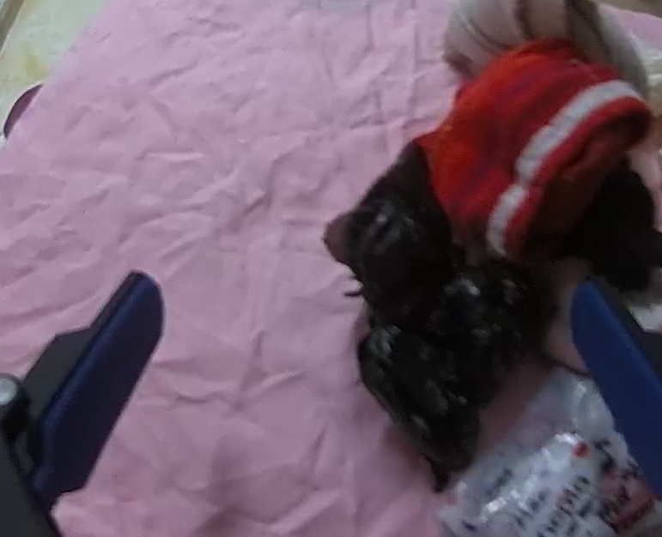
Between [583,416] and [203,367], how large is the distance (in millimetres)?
106

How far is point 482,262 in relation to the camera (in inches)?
5.50

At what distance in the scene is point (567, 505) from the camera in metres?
0.111

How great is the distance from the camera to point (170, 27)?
222 mm

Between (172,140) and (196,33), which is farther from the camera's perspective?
(196,33)

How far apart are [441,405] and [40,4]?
180.0cm

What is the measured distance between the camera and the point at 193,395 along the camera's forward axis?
0.490ft

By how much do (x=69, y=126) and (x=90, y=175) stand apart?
30 millimetres

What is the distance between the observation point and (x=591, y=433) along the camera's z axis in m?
0.120

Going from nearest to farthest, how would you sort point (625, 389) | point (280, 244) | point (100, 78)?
point (625, 389) < point (280, 244) < point (100, 78)

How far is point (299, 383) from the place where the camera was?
0.501 ft

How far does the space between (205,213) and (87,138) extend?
0.209ft

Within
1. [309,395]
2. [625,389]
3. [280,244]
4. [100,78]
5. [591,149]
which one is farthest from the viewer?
[100,78]

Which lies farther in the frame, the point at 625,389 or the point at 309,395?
the point at 309,395

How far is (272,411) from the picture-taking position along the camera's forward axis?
0.149 m

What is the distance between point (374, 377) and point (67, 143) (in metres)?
0.149

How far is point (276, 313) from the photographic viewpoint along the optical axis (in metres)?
0.162

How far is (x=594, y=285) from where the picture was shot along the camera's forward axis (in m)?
0.104

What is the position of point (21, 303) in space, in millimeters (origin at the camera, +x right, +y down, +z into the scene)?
(-105, 17, 159)

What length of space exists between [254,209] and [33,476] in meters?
0.127

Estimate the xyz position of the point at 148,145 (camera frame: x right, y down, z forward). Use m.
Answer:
(-0.070, -0.044, 0.190)

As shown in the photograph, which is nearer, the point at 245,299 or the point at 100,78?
the point at 245,299

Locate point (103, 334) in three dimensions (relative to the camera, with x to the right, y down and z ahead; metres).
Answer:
(-0.042, 0.014, 0.093)
